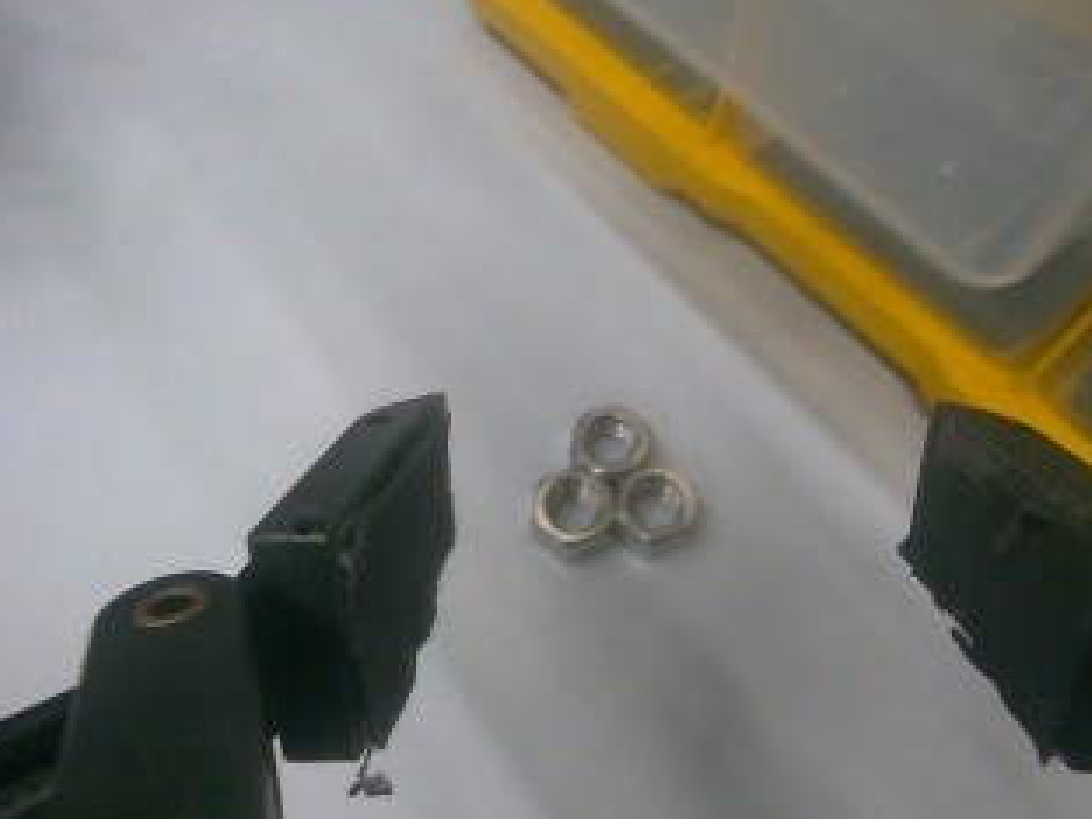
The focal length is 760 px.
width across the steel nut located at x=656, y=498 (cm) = 2.0
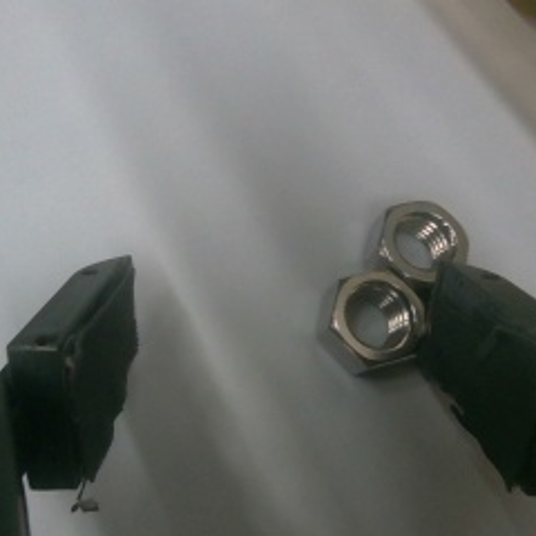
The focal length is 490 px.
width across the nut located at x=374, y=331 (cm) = 2.2
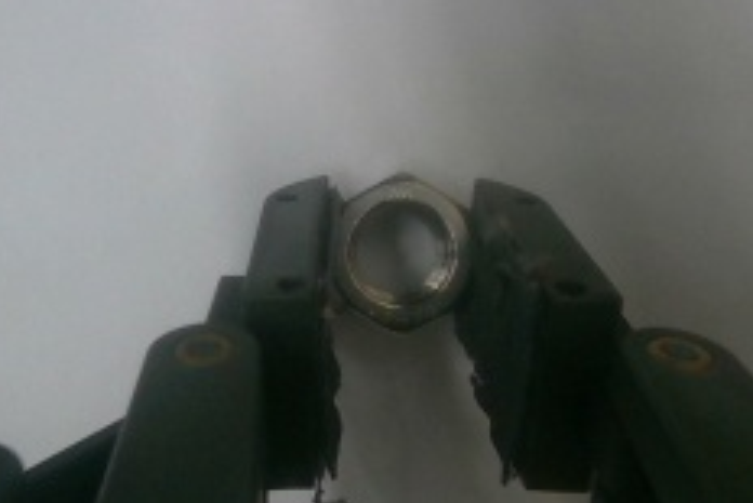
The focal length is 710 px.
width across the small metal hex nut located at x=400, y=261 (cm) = 1.9
